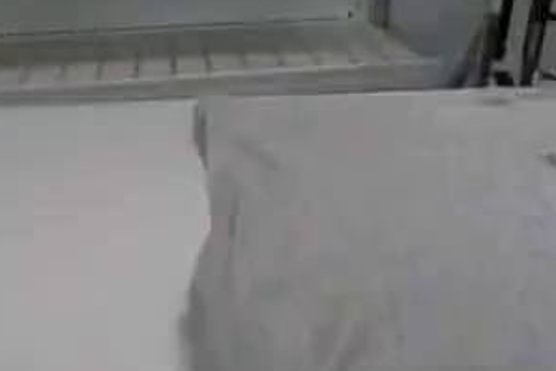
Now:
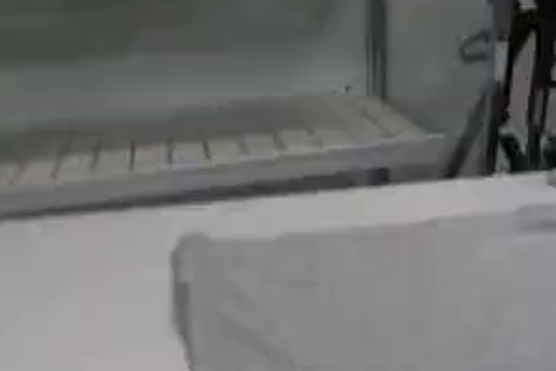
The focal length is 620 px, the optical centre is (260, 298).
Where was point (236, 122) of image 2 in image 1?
[239, 41]
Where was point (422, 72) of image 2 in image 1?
[424, 1]
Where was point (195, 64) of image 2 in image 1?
out of view
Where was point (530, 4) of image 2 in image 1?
out of view
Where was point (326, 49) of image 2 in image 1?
out of view
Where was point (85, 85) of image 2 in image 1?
out of view
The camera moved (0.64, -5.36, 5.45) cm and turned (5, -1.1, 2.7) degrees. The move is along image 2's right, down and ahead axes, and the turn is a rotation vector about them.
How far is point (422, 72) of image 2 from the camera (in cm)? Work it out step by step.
Same point in image 1: (424, 1)
Lens distortion: small
With the camera's turn undone = (424, 1) rotated by (-5, 1.1, -2.7) degrees = (418, 56)
Parallax in y = 56 − 72 = -16 px
Pixels from centre = 56 − 298 = -242 px
Depth = (focal length × move down − pixels from centre × move ahead) / parallax = (620 × (-5.36) − (-242) × 5.45) / (-16) = (-3323.2 − (-1318.9)) / (-16) = -2004.3 / (-16) = 125.3 cm
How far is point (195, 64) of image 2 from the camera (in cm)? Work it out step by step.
Same point in image 1: out of view, so can't triangulate
Estimated depth ≈ 119.3 cm
